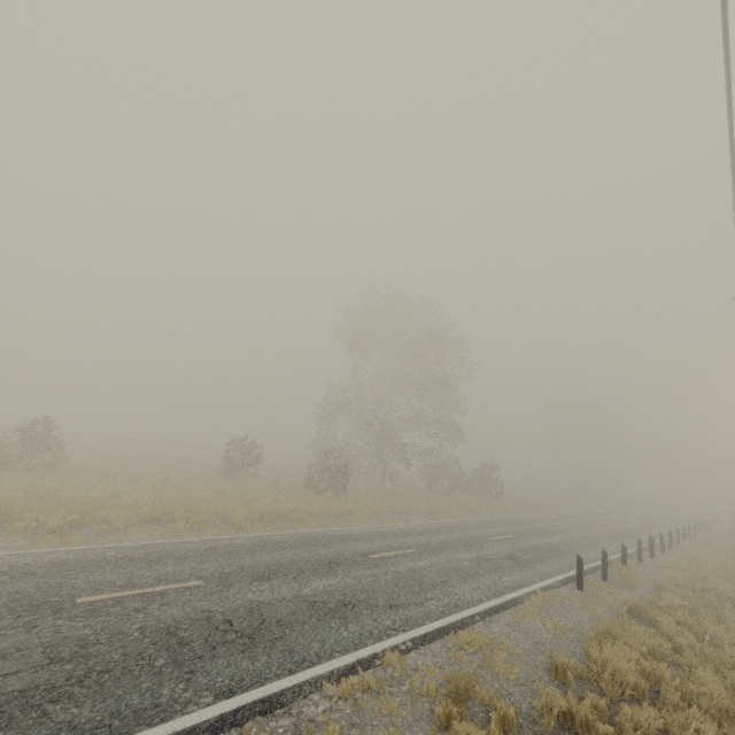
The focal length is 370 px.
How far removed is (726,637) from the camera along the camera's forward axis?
862 cm

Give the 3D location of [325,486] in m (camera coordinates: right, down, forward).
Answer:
(-2.88, 8.18, 25.28)

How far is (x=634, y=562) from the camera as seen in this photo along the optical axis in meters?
16.7

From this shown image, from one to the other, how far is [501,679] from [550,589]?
611 centimetres

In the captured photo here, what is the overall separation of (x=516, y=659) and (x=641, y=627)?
457 cm

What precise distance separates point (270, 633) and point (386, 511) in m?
16.1

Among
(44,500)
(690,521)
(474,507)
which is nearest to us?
(44,500)

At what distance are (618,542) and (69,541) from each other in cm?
2466

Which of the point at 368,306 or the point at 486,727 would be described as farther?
the point at 368,306

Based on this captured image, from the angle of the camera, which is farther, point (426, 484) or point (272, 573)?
point (426, 484)

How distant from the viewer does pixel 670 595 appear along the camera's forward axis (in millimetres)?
11281

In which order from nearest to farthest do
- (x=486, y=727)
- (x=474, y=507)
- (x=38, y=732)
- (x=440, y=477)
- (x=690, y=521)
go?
(x=38, y=732) < (x=486, y=727) < (x=474, y=507) < (x=440, y=477) < (x=690, y=521)

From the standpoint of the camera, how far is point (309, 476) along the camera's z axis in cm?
2517

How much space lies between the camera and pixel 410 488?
32938 mm

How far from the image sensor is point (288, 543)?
1188cm

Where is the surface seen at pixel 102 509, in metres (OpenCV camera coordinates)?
(-9.50, 5.09, 13.19)

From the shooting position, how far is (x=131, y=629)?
19.5ft

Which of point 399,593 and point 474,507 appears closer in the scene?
point 399,593

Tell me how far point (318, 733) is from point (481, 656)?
3.69 meters

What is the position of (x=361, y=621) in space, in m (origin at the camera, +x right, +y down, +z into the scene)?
(-0.13, 5.10, 7.37)
